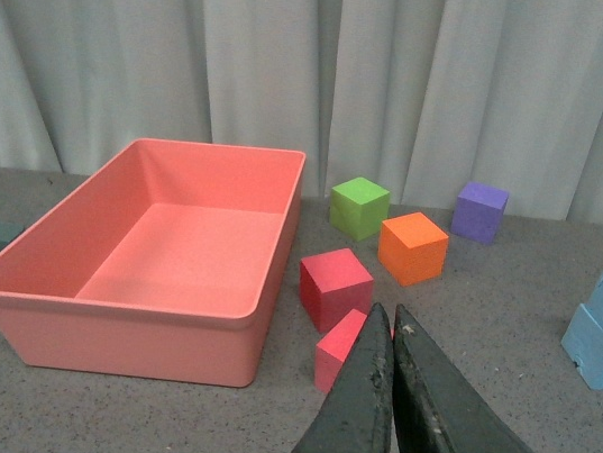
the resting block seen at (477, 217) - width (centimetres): 6.4
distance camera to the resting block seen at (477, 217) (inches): 24.8
